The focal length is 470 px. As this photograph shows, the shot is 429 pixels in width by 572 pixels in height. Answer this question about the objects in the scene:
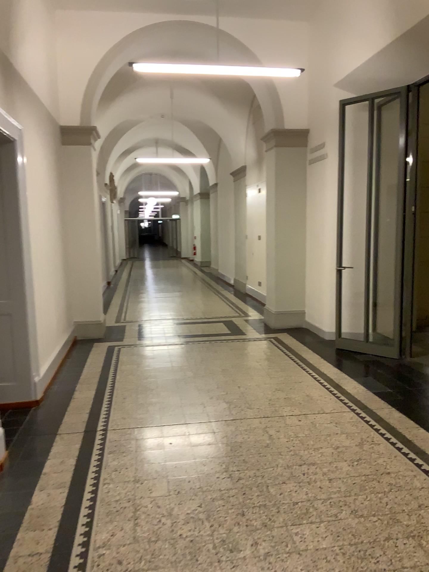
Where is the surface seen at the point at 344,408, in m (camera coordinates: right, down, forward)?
(1.12, 1.11, 4.04)

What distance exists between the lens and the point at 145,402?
4.29m

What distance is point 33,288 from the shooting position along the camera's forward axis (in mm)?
4875

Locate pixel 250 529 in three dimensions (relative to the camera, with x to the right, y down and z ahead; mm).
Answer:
(192, 1310, 2477)

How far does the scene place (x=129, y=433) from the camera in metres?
3.64

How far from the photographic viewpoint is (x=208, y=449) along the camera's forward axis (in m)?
3.36

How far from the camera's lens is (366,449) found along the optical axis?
3.31m

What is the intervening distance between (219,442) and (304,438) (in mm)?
633

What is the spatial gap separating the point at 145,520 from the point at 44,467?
93cm

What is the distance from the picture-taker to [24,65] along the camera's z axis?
4355mm

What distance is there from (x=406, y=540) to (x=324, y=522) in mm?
409

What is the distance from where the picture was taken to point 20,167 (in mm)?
4051

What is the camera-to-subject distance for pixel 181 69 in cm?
414

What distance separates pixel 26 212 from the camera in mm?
4246

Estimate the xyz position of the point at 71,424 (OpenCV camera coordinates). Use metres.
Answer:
(-1.14, 1.16, 3.78)

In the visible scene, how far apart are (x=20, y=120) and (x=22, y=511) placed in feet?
9.99

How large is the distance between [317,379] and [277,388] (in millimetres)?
497
